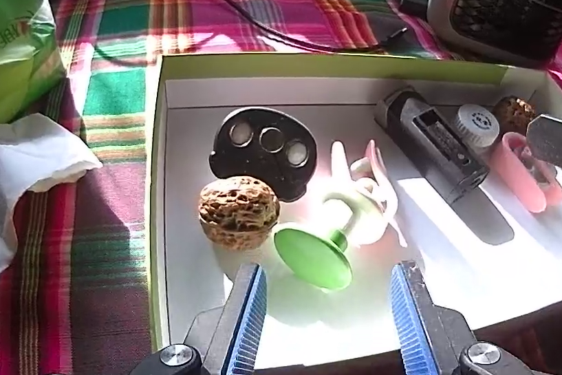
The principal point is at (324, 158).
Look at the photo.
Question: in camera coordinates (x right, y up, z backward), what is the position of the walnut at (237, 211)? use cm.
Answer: (-3.2, -1.7, -15.2)

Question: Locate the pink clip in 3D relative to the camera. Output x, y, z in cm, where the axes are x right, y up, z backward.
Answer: (11.1, -0.8, -20.9)

